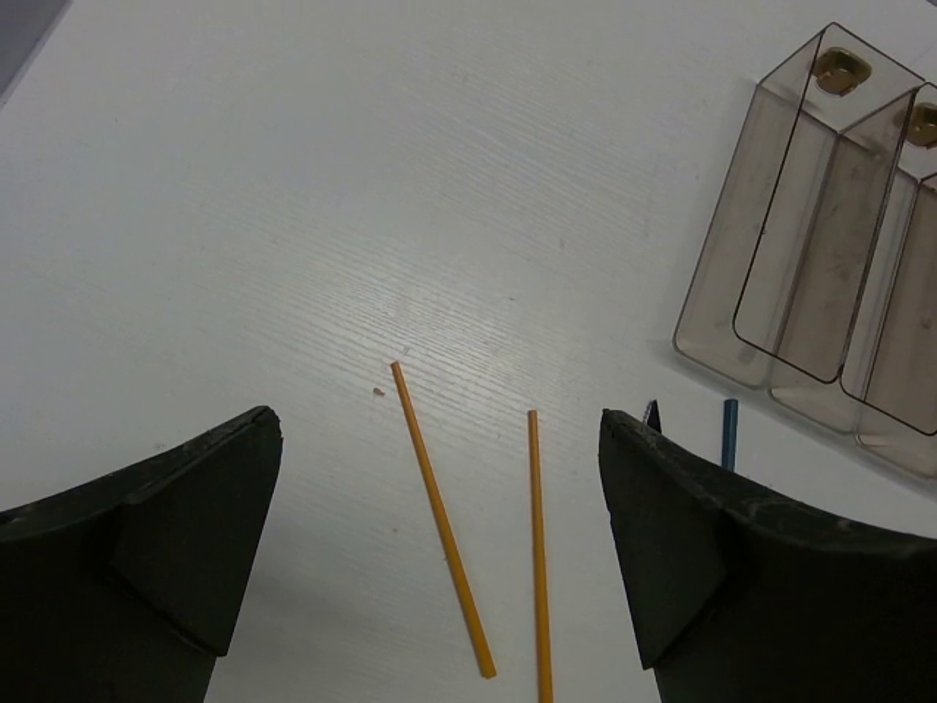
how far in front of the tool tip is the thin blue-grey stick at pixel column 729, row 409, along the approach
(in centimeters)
roughly 14 cm
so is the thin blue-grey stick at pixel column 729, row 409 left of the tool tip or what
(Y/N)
N
